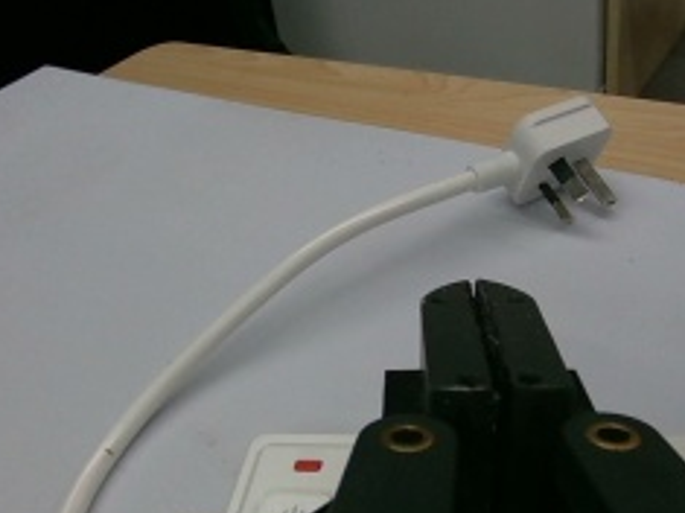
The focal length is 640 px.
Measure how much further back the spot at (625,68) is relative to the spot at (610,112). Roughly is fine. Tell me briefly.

Around 101 cm deeper.

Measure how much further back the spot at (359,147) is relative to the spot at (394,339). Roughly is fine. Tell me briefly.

Around 10 cm deeper.

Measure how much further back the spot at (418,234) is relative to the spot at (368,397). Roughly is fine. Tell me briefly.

Around 6 cm deeper.

